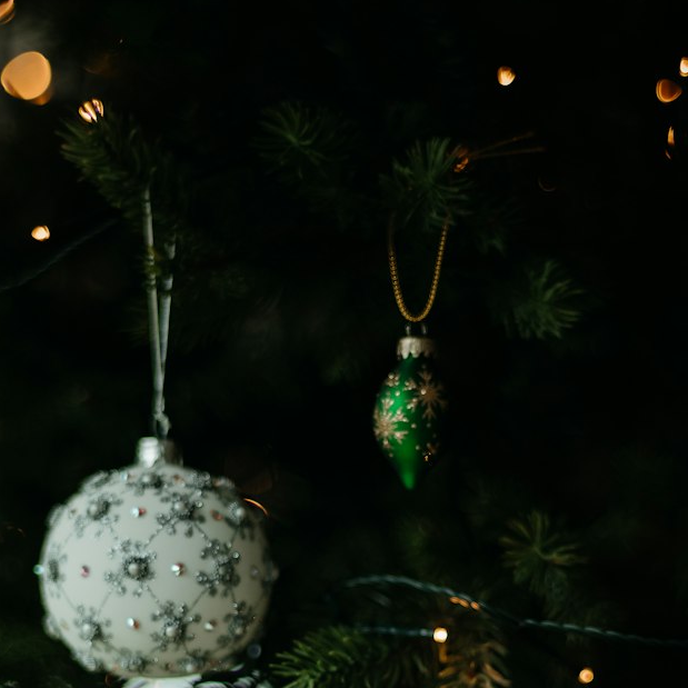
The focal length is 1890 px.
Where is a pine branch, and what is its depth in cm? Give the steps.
Pixel: (345, 668)
Edges: (277, 678), (426, 655)
Size in the image = sqrt((426 - 277)^2 + (678 - 655)^2) = 151 px
True size ≈ 5.5 cm
Depth = focal length * true size / size in the image = 1890 * 5.5 / 151 = 68.8 cm
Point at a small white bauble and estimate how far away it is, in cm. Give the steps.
Pixel: (155, 570)
Edges: (37, 570), (275, 570)
Size in the image = 275 - 37 = 238 px
True size ≈ 8.1 cm
Depth = focal length * true size / size in the image = 1890 * 8.1 / 238 = 64.3 cm
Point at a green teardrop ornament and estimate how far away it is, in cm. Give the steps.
Pixel: (409, 408)
Edges: (405, 487), (415, 337)
Size in the image = sqrt((415 - 405)^2 + (487 - 337)^2) = 150 px
True size ≈ 5.5 cm
Depth = focal length * true size / size in the image = 1890 * 5.5 / 150 = 69.3 cm
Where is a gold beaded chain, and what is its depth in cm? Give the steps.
Pixel: (397, 277)
Edges: (394, 217), (411, 323)
Size in the image = sqrt((411 - 394)^2 + (323 - 217)^2) = 107 px
True size ≈ 4.0 cm
Depth = focal length * true size / size in the image = 1890 * 4.0 / 107 = 70.7 cm
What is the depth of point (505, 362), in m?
0.775
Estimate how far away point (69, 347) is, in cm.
75.8
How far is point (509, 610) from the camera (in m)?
0.727
